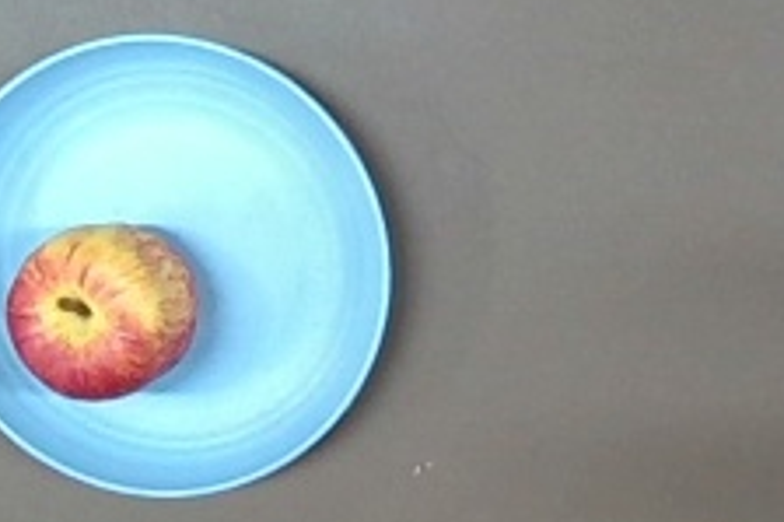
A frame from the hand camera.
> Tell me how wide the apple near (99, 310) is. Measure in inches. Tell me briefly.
The width of the apple near (99, 310) is 2.9 inches.
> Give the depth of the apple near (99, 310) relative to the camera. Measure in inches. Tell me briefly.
Looking through the camera, the apple near (99, 310) is about 21.2 inches away.
